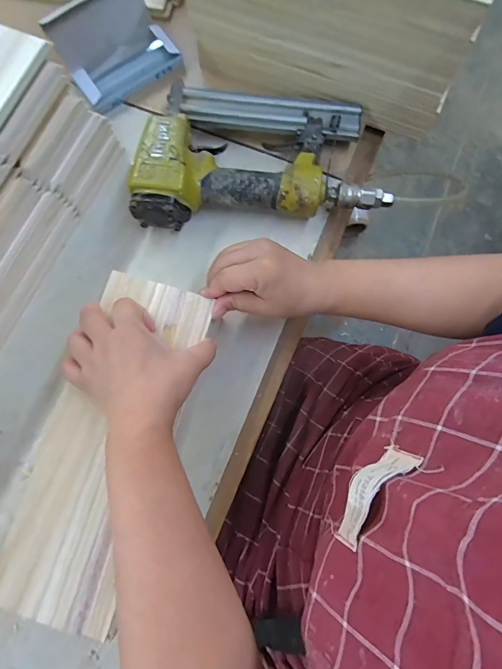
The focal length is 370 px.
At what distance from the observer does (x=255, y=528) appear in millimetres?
394

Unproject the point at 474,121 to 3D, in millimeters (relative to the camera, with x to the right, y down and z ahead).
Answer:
(750, -717, 1238)

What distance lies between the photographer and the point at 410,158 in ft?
3.80

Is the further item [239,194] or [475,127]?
[475,127]

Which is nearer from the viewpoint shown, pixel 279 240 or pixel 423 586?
pixel 423 586

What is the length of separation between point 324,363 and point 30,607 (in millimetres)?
347

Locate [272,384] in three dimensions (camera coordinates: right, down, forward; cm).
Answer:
(2.3, 5.2, 38.4)

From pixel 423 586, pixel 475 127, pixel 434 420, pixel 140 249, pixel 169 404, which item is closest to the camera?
pixel 423 586

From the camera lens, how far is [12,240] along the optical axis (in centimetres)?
34.6

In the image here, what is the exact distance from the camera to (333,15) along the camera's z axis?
1.119 feet

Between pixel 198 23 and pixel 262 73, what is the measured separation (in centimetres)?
8.3

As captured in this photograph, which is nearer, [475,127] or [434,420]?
[434,420]

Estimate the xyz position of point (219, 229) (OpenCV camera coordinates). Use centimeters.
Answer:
(-3.5, -11.6, 40.5)

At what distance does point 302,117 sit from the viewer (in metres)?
0.40

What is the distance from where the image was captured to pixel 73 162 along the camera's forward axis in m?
0.38

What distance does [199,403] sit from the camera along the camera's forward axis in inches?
14.52

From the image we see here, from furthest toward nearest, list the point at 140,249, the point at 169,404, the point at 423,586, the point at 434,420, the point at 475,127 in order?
the point at 475,127
the point at 140,249
the point at 169,404
the point at 434,420
the point at 423,586

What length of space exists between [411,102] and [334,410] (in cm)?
33.8

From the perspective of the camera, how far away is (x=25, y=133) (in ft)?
1.06

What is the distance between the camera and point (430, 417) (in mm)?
207

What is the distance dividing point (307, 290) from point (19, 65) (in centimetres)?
29.4

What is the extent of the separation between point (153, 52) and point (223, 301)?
342mm

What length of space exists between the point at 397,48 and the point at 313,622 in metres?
0.46
